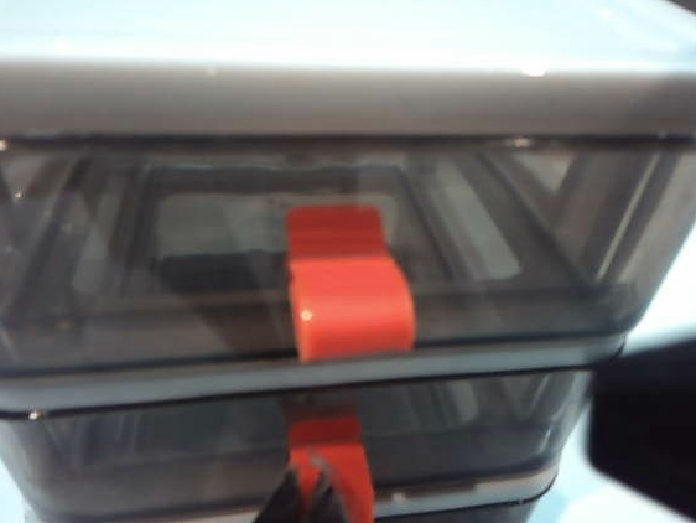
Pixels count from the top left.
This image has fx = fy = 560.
(1) Relative to the camera, is point (387, 508) farther off than point (216, 99)?
Solution: yes
(2) Along the viewing direction, how far away is point (493, 242)? Tell me briefly.
Solution: Its depth is about 0.107 m.
(3) how far away is point (310, 217) from the camera in this shot
Tell me briefly.
Solution: About 0.096 m from the camera.
(4) Please tell me the depth of point (685, 67) as seen from the camera. Tell me briefly.
Solution: I'd estimate 0.090 m.
(5) Camera-to-point (216, 377) range? Tell me briefly.
Solution: It's about 0.114 m away.
(6) Point (143, 281) is how far from the camera? Tell me briefly.
Solution: 0.100 m or so.
(7) Distance, point (216, 377) to point (143, 281)? Tell me briefly.
Solution: ~0.026 m
